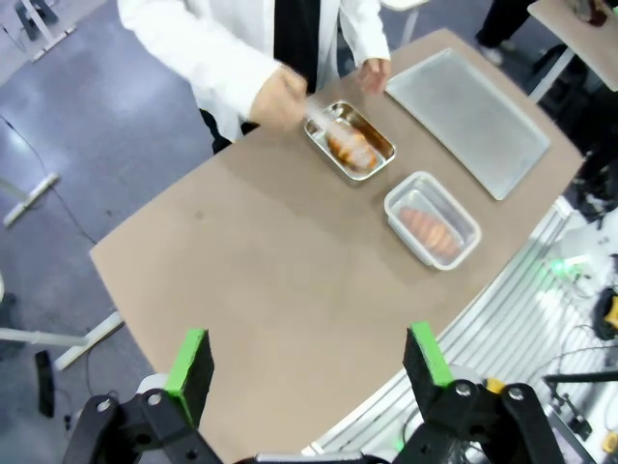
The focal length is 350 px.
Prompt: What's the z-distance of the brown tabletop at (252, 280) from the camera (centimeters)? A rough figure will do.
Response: 67 cm

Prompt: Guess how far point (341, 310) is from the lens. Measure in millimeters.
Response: 655 mm

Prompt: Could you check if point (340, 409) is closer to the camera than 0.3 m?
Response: Nope

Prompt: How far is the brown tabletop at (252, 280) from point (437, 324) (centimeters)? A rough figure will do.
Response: 38 cm

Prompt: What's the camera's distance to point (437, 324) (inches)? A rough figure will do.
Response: 26 in

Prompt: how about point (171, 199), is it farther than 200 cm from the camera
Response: Nope

